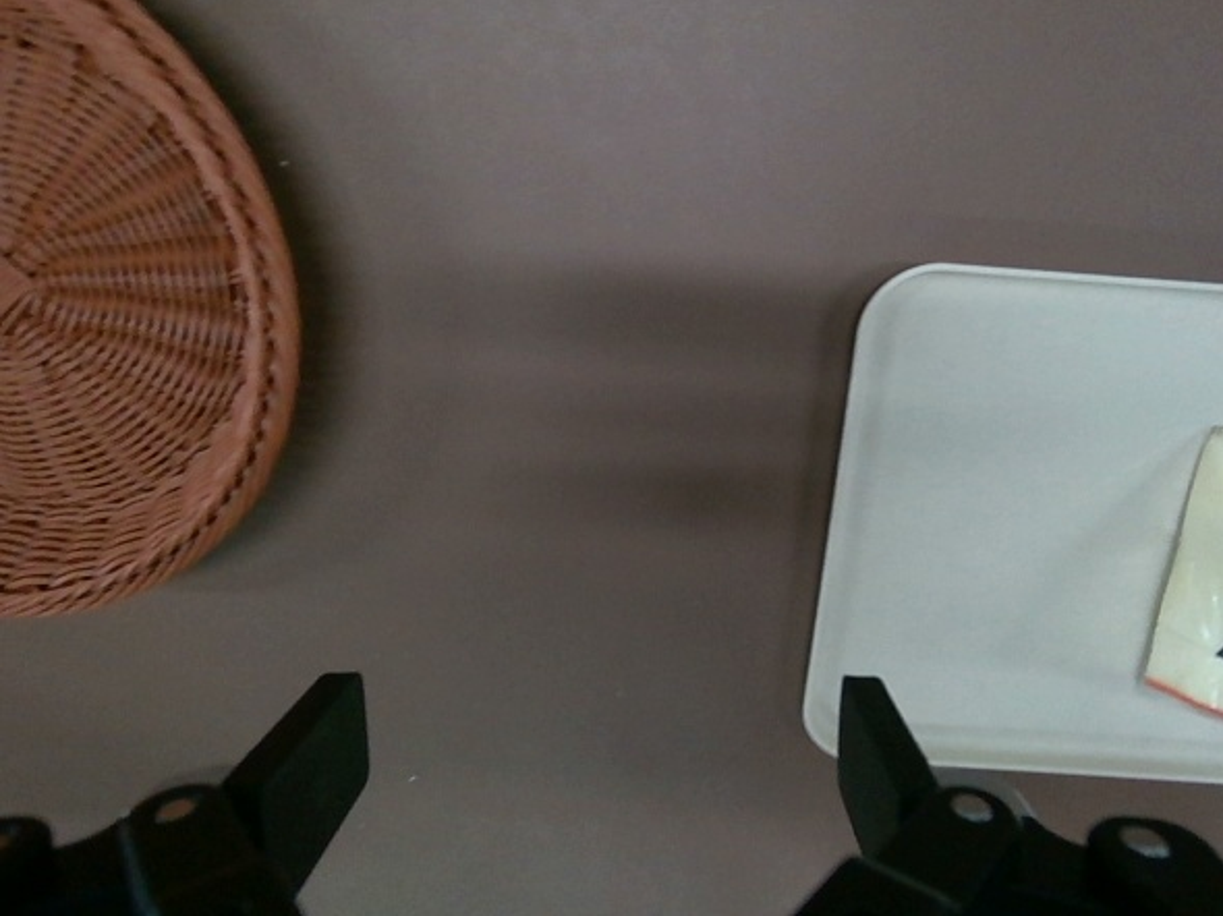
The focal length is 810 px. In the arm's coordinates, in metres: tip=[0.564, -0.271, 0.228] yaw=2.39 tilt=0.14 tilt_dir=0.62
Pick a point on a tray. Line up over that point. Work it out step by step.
Tray: pixel (1033, 409)
Where the gripper would land: (652, 398)
Error right in the image ≈ 0.179 m
Error up in the image ≈ -0.007 m
Image right, in the arm's axes = (cos(yaw), sin(yaw)) = (cos(2.39), sin(2.39)) = (-0.731, 0.683)
Image up, in the arm's axes = (-sin(yaw), cos(yaw)) = (-0.683, -0.731)
Move = error right × image right + error up × image up = 0.179 × (-0.731, 0.683) + (-0.007) × (-0.683, -0.731) = (-0.126, 0.127) m
Goal = tip + move = (0.564, -0.271) + (-0.126, 0.127) = (0.438, -0.144) m
Length of the move = √((-0.126)² + 0.127²) = 0.179 m
Already lined up (within 0.02 m)? 0.179 ≥ 0.02, so no
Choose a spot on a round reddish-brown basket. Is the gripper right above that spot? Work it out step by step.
Round reddish-brown basket: pixel (150, 320)
Where the gripper would land: (652, 398)
Error right in the image ≈ -0.226 m
Error up in the image ≈ 0.041 m
Image right, in the arm's axes = (cos(yaw), sin(yaw)) = (cos(2.39), sin(2.39)) = (-0.731, 0.683)
Image up, in the arm's axes = (-sin(yaw), cos(yaw)) = (-0.683, -0.731)
Move = error right × image right + error up × image up = -0.226 × (-0.731, 0.683) + 0.041 × (-0.683, -0.731) = (0.137, -0.184) m
Goal = tip + move = (0.564, -0.271) + (0.137, -0.184) = (0.701, -0.455) m
Length of the move = √(0.137² + (-0.184)²) = 0.229 m
Lined up (within 0.02 m)? 0.229 ≥ 0.02, so no
